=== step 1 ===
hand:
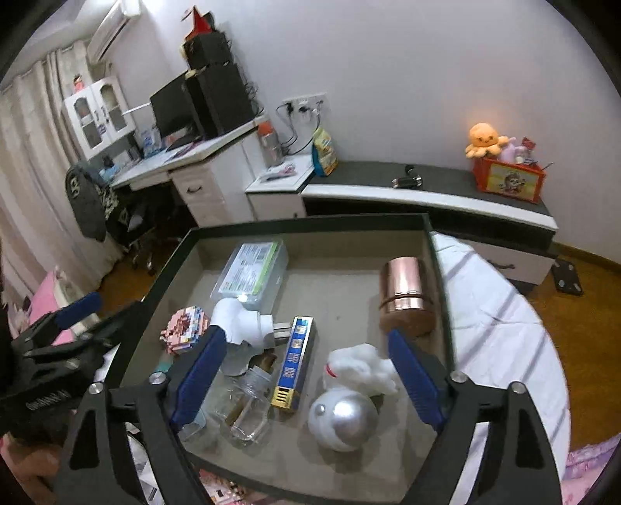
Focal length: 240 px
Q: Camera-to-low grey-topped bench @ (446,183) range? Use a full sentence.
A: From where the picture was taken, the low grey-topped bench @ (446,183) is about 867 millimetres away.
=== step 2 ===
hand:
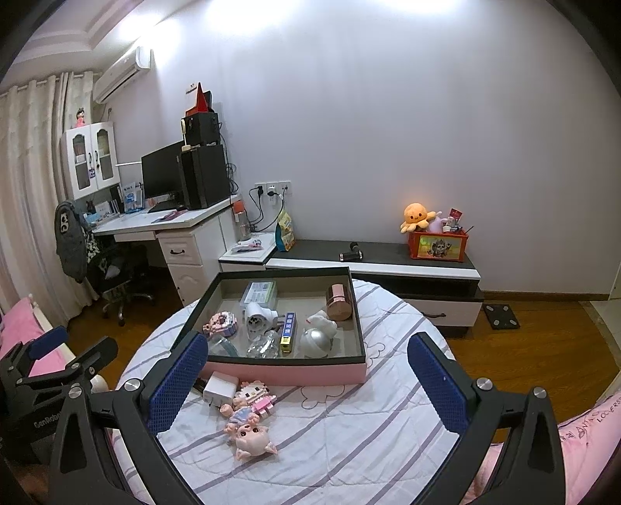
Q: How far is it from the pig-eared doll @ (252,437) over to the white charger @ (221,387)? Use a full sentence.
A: distance from the pig-eared doll @ (252,437) to the white charger @ (221,387) is roughly 86 millimetres
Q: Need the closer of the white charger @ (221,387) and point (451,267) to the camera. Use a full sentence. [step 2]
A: Of the two, the white charger @ (221,387) and point (451,267), the one nearest the camera is the white charger @ (221,387).
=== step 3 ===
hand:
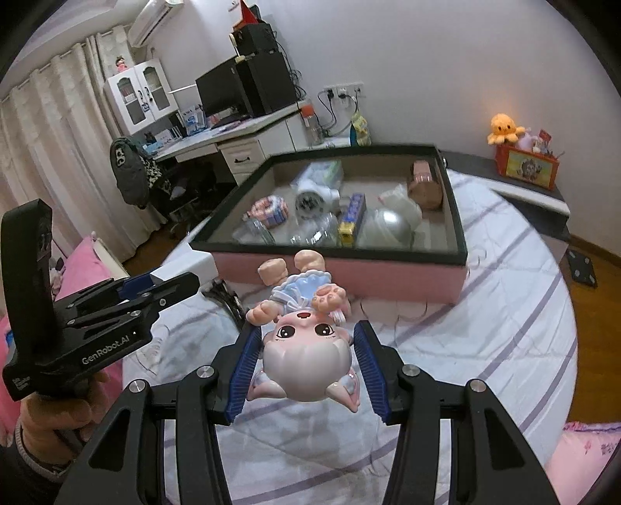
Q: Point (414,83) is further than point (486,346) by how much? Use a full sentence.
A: Taking point (486,346) as the reference, point (414,83) is farther away by 717 millimetres.
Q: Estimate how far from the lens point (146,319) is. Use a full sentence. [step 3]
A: In camera coordinates, point (146,319) has a depth of 113 millimetres.
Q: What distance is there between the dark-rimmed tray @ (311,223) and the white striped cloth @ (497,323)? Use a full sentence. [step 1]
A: From the dark-rimmed tray @ (311,223) to the white striped cloth @ (497,323) it is 211 millimetres.
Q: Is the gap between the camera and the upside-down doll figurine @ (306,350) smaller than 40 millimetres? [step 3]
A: no
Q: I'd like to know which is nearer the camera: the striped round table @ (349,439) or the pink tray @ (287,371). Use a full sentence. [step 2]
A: Of the two, the striped round table @ (349,439) and the pink tray @ (287,371), the one nearest the camera is the striped round table.
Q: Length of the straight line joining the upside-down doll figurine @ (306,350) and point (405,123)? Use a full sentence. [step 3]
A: Point (405,123) lies at a distance from the upside-down doll figurine @ (306,350) of about 1375 millimetres.
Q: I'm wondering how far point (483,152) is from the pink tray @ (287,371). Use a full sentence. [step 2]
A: Going straight from the pink tray @ (287,371) to point (483,152) covers 1521 millimetres.
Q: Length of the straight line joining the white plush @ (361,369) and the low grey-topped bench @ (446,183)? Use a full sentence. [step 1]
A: As the crow flies, the white plush @ (361,369) to the low grey-topped bench @ (446,183) is 1029 millimetres.
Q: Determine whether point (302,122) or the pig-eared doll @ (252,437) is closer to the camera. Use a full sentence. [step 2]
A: Comparing how far point (302,122) and the pig-eared doll @ (252,437) are from the camera, the nearer is the pig-eared doll @ (252,437).
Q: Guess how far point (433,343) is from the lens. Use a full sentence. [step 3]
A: The scene depth at point (433,343) is 162 millimetres.
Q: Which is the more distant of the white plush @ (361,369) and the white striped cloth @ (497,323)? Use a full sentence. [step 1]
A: As for the white plush @ (361,369) and the white striped cloth @ (497,323), the farther away is the white striped cloth.
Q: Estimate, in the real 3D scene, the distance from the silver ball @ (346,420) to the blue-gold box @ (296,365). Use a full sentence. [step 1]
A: The Euclidean distance from the silver ball @ (346,420) to the blue-gold box @ (296,365) measures 63 millimetres.
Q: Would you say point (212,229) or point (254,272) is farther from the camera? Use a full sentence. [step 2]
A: Ranking point (212,229) and point (254,272) by depth, the farther comes out as point (212,229).
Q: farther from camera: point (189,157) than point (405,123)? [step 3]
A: yes
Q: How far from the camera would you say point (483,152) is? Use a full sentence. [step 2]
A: Looking through the camera, point (483,152) is about 1001 millimetres away.
